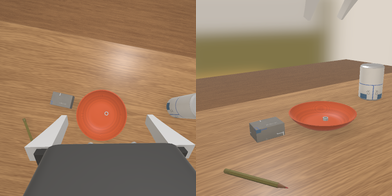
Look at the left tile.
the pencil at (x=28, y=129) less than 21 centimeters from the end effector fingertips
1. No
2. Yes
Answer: 1. No
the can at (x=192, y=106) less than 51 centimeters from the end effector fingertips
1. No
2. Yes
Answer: 2. Yes
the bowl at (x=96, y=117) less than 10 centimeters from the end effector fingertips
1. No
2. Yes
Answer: 1. No
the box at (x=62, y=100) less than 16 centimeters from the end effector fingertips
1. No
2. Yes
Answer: 1. No
